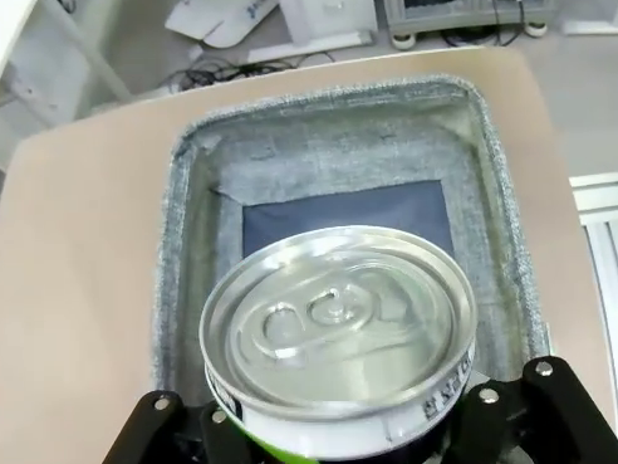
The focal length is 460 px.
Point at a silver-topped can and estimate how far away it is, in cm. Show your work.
Position in the image: (338, 352)
Endpoints: (205, 367), (476, 320)
Apparent span = sqrt((476 - 205)^2 + (367 - 320)^2) = 275 px
Actual span: about 6.0 cm
Depth = focal length * actual span / apparent span = 460 * 6.0 / 275 = 10.0 cm
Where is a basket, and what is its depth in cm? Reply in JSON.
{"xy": [181, 335], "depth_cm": 27.9}
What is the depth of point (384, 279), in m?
0.107
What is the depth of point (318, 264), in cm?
11.4
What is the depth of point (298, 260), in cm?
11.6
